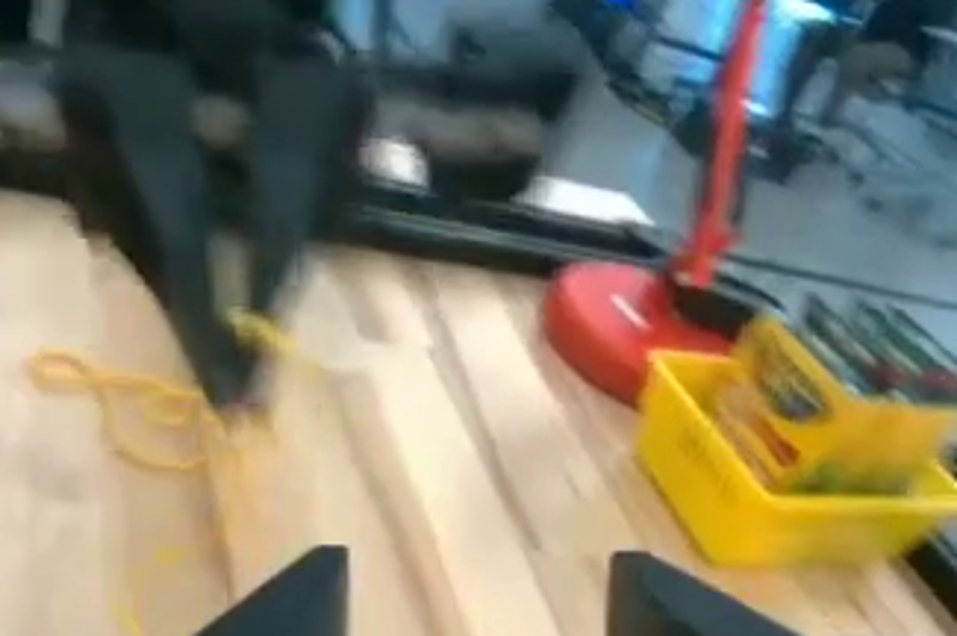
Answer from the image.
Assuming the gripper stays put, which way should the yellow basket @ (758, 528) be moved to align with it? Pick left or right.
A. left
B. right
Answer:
A
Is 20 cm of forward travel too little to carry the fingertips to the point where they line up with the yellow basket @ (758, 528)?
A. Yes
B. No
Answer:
A
